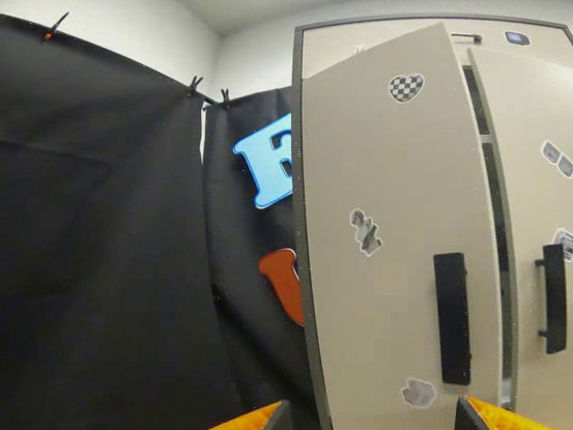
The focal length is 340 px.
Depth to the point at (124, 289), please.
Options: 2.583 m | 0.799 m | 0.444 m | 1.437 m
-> 0.799 m
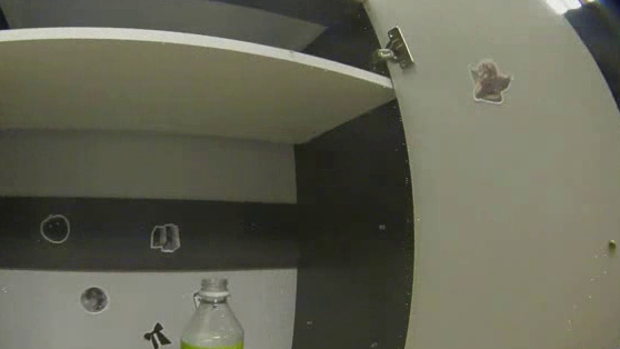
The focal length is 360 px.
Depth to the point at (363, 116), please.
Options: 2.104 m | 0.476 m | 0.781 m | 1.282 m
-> 0.476 m
